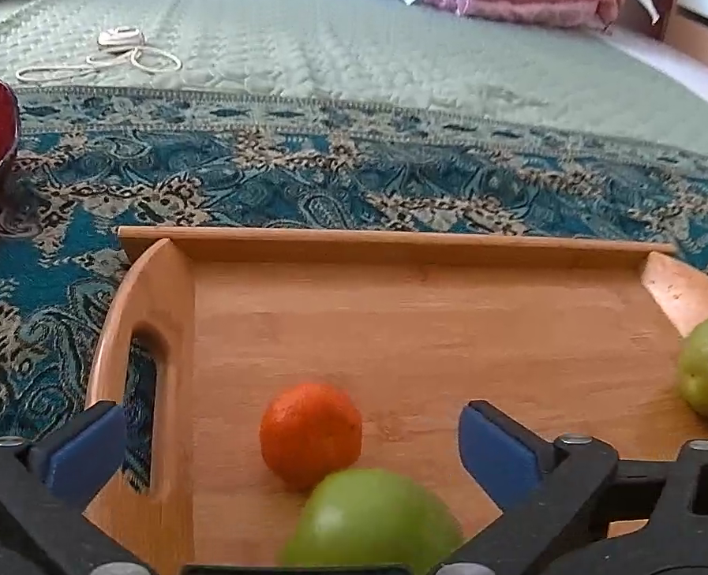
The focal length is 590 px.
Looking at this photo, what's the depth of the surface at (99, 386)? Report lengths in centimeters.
Looks like 19.7 centimeters.
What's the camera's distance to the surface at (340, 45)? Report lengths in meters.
0.797 meters or so.
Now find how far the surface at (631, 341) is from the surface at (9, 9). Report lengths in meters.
They're about 1.070 meters apart.
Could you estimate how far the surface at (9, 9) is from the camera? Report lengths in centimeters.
It's 83.8 centimeters away.
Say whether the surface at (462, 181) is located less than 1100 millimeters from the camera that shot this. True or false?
true
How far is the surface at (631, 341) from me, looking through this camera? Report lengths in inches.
Looks like 12.7 inches.
